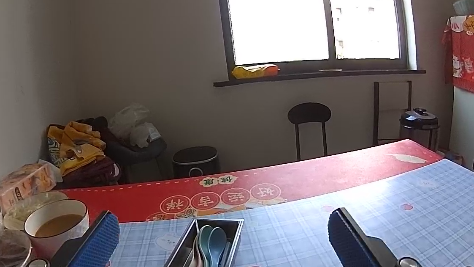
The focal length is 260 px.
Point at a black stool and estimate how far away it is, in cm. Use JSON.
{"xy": [310, 113], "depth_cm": 137.7}
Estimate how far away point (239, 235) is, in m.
0.404
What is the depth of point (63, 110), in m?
1.112
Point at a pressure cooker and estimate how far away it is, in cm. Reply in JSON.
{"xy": [419, 126], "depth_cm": 116.8}
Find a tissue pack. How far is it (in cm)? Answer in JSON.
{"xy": [21, 183], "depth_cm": 58.3}
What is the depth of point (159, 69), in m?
1.335
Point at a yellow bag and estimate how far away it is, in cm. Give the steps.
Pixel: (254, 71)
Edge pixels: (231, 73), (278, 71)
Apparent span = √((278 − 231)² + (73 − 71)²) = 47 px
True span ≈ 25.9 cm
Distance from the camera = focal length × true span ÷ apparent span = 260 × 25.9 ÷ 47 = 143.3 cm
